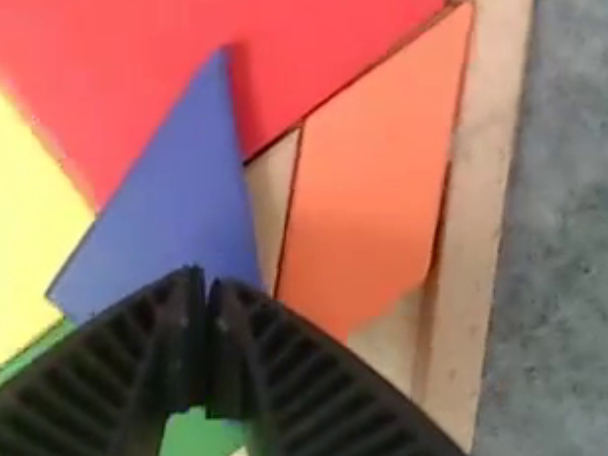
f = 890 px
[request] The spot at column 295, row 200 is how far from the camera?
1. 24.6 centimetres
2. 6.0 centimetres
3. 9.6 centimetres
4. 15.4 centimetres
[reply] 4
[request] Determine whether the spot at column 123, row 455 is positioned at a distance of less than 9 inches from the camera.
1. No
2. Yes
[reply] 2
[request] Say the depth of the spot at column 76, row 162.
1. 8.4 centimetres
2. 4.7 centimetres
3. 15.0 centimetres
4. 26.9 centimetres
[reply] 3
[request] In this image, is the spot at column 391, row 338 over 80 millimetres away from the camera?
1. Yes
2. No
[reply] 1
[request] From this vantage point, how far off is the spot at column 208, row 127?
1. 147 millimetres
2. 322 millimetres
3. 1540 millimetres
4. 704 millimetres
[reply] 1
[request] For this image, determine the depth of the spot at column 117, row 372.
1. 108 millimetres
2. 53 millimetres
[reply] 1
